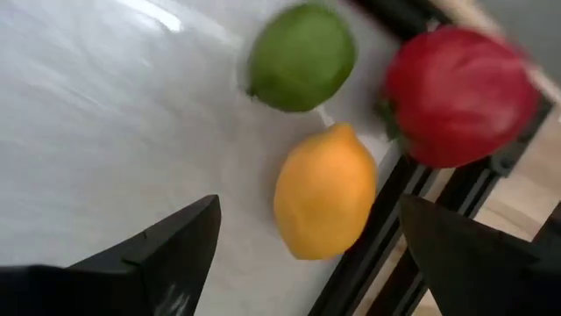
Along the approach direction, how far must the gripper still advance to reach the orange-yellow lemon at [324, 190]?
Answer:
About 2.1 centimeters.
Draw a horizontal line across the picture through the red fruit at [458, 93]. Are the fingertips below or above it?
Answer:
Below.
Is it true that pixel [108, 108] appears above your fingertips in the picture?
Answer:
Yes.
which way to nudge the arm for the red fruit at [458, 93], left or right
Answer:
Right.
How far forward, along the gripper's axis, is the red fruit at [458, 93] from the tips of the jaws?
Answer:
About 2.3 centimeters.
